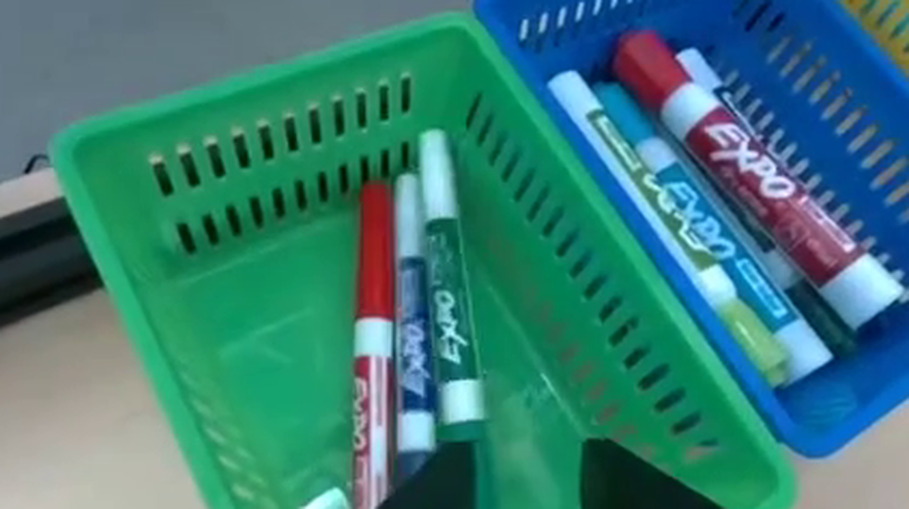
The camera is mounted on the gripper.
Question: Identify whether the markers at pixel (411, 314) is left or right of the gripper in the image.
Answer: It's left for the markers at pixel (411, 314).

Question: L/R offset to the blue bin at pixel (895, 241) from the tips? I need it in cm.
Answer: Roughly 12.8 centimetres right for the blue bin at pixel (895, 241).

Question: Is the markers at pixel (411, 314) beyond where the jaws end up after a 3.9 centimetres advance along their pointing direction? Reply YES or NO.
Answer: YES

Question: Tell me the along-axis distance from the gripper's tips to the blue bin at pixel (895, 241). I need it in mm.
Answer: Around 129 millimetres forward.

